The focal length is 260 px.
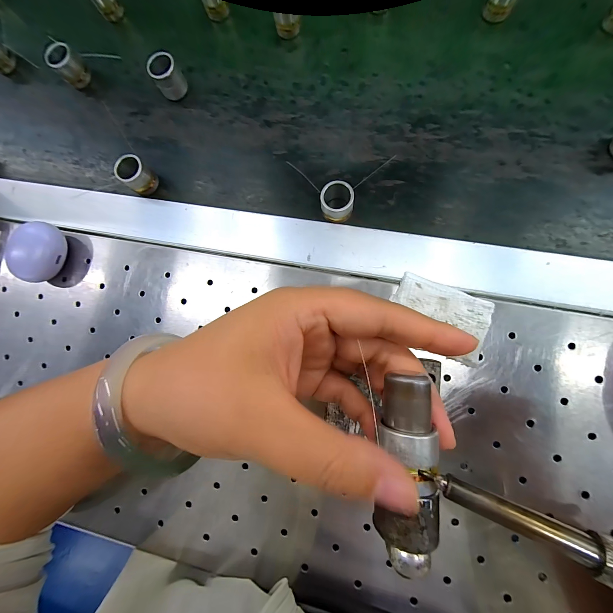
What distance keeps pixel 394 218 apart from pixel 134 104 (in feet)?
0.890

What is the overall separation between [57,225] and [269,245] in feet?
0.630

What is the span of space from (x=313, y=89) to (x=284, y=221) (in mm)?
125

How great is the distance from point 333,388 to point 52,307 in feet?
0.888

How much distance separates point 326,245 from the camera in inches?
8.38

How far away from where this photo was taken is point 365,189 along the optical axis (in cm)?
21.9

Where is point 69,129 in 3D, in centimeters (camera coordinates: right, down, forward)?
(-22.9, -17.1, 25.3)

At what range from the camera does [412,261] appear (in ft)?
0.663

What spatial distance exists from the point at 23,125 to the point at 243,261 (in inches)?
10.63

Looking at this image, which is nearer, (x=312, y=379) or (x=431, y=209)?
(x=312, y=379)

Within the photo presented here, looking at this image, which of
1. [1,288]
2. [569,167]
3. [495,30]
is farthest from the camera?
[1,288]

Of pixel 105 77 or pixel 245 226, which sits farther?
pixel 105 77

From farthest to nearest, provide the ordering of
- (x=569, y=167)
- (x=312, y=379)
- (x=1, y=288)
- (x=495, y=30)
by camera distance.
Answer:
(x=1, y=288), (x=495, y=30), (x=569, y=167), (x=312, y=379)

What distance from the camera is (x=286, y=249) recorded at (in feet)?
0.709

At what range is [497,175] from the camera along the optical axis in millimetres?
206

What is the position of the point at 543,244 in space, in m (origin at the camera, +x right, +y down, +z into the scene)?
(0.176, -0.046, 0.194)

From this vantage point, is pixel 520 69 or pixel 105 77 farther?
pixel 105 77

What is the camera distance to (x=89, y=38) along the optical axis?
262 millimetres

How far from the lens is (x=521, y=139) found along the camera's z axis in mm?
207

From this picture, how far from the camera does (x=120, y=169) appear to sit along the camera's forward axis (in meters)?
0.222

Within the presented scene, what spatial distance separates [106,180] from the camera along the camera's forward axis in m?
0.247

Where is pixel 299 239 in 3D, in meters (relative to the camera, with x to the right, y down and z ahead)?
(-0.005, -0.055, 0.215)

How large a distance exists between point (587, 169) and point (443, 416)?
0.229 meters
